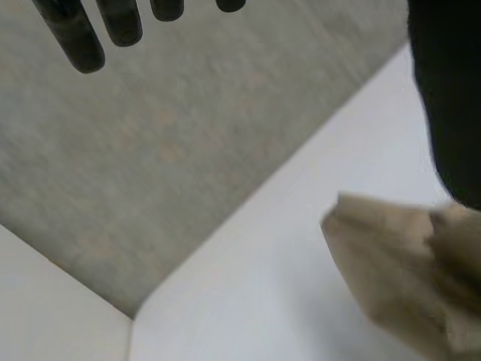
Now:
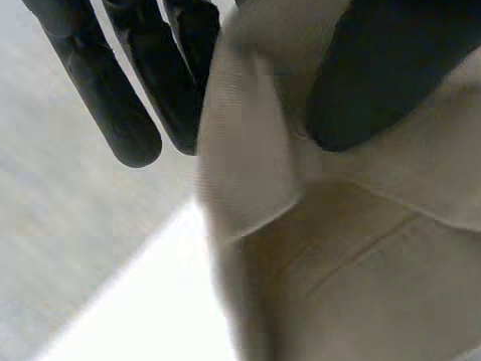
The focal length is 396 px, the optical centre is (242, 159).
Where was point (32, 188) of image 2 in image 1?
[162, 98]
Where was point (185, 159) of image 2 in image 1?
[300, 71]
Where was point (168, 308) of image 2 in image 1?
[294, 211]
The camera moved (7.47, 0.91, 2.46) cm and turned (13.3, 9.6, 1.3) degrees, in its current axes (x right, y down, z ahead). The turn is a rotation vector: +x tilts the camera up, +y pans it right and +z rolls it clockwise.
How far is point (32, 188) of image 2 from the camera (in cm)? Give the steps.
Match in image 1: (162, 98)
Lens distortion: small
With the camera's turn undone = (162, 98) rotated by (-13.3, -9.6, -1.3) degrees = (90, 193)
Disparity in x = 90 - 32 = 58 px
Pixels from centre = 90 - 242 = -152 px
Depth = (focal length × move right - pixels from centre × move ahead) / disparity = (396 × 7.47 - (-152) × 2.46) / 58 = (2958.12 - (-373.92)) / 58 = 3332.04 / 58 = 57.4 cm
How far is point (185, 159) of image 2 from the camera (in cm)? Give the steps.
Match in image 1: (300, 71)
Lens distortion: small
With the camera's turn undone = (300, 71) rotated by (-13.3, -9.6, -1.3) degrees = (231, 164)
Disparity in x = 231 - 185 = 46 px
Pixels from centre = 231 - 242 = -11 px
Depth = (focal length × move right - pixels from centre × move ahead) / disparity = (396 × 7.47 - (-11) × 2.46) / 46 = (2958.12 - (-27.06)) / 46 = 2985.18 / 46 = 64.9 cm
